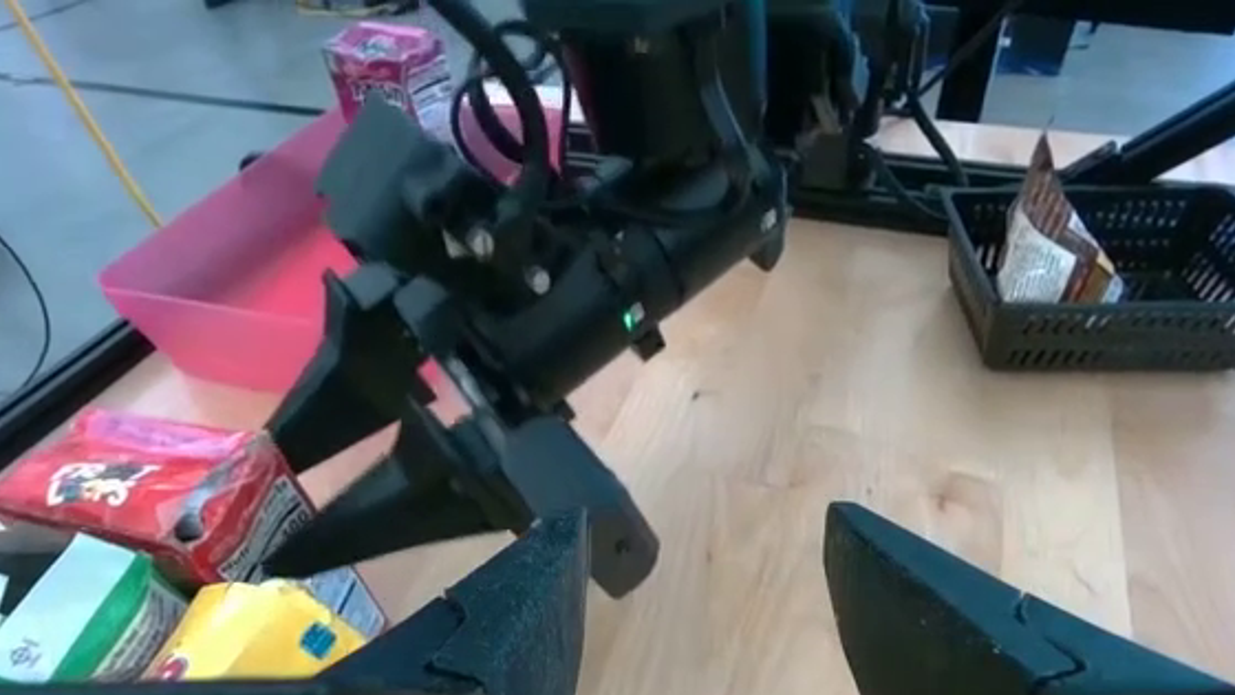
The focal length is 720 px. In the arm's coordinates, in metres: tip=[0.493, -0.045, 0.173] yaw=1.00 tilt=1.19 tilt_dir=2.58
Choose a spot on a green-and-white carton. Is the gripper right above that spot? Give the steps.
Green-and-white carton: pixel (93, 618)
Going straight down, the gripper lands: below the image
Error right in the image: about -0.139 m
Error up in the image: about 0.020 m
Image right, in the arm's axes = (cos(yaw), sin(yaw)) = (cos(1.00), sin(1.00)) = (0.540, 0.841)
Image up, in the arm's axes = (-sin(yaw), cos(yaw)) = (-0.841, 0.540)
Move = error right * image right + error up * image up = -0.139 * (0.540, 0.841) + 0.020 * (-0.841, 0.540) = (-0.092, -0.106) m
Target = tip + move = (0.493, -0.045) + (-0.092, -0.106) = (0.401, -0.151) m
Distance to move = sqrt((-0.092)^2 + (-0.106)^2) = 0.140 m
Lined up (within 0.02 m)? 0.140 >= 0.02, so no
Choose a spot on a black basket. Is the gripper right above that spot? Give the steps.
Black basket: pixel (1200, 332)
Going straight down, the gripper lands: below the image
Error right in the image: about 0.257 m
Error up in the image: about 0.210 m
Image right, in the arm's axes = (cos(yaw), sin(yaw)) = (cos(1.00), sin(1.00)) = (0.540, 0.841)
Image up, in the arm's axes = (-sin(yaw), cos(yaw)) = (-0.841, 0.540)
Move = error right * image right + error up * image up = 0.257 * (0.540, 0.841) + 0.210 * (-0.841, 0.540) = (-0.038, 0.330) m
Target = tip + move = (0.493, -0.045) + (-0.038, 0.330) = (0.455, 0.285) m
Distance to move = sqrt((-0.038)^2 + 0.330^2) = 0.332 m
Lined up (within 0.02 m)? 0.332 >= 0.02, so no
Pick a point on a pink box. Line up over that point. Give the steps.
Pink box: pixel (382, 56)
Going straight down, the gripper lands: below the image
Error right in the image: about -0.173 m
Error up in the image: about 0.410 m
Image right, in the arm's axes = (cos(yaw), sin(yaw)) = (cos(1.00), sin(1.00)) = (0.540, 0.841)
Image up, in the arm's axes = (-sin(yaw), cos(yaw)) = (-0.841, 0.540)
Move = error right * image right + error up * image up = -0.173 * (0.540, 0.841) + 0.410 * (-0.841, 0.540) = (-0.438, 0.076) m
Target = tip + move = (0.493, -0.045) + (-0.438, 0.076) = (0.055, 0.031) m
Distance to move = sqrt((-0.438)^2 + 0.076^2) = 0.445 m
Lined up to begin with (within 0.02 m)? 0.445 >= 0.02, so no
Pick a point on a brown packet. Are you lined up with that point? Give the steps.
Brown packet: pixel (1059, 268)
Going straight down, the gripper lands: below the image
Error right in the image: about 0.190 m
Error up in the image: about 0.231 m
Image right, in the arm's axes = (cos(yaw), sin(yaw)) = (cos(1.00), sin(1.00)) = (0.540, 0.841)
Image up, in the arm's axes = (-sin(yaw), cos(yaw)) = (-0.841, 0.540)
Move = error right * image right + error up * image up = 0.190 * (0.540, 0.841) + 0.231 * (-0.841, 0.540) = (-0.092, 0.285) m
Target = tip + move = (0.493, -0.045) + (-0.092, 0.285) = (0.401, 0.240) m
Distance to move = sqrt((-0.092)^2 + 0.285^2) = 0.299 m
Lined up (within 0.02 m)? 0.299 >= 0.02, so no
